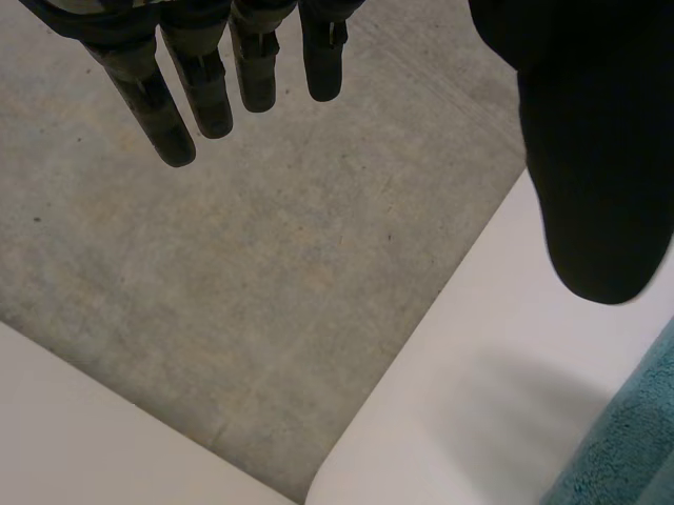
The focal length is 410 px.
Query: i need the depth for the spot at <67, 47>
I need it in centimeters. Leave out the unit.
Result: 49.2
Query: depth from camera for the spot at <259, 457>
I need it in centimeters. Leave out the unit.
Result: 53.8
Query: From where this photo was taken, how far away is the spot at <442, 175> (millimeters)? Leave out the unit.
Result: 553
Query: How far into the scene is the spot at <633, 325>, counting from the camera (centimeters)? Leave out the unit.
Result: 26.1
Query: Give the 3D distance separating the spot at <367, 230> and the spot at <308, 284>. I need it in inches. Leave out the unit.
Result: 4.1
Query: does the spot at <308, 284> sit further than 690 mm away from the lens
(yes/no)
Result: no
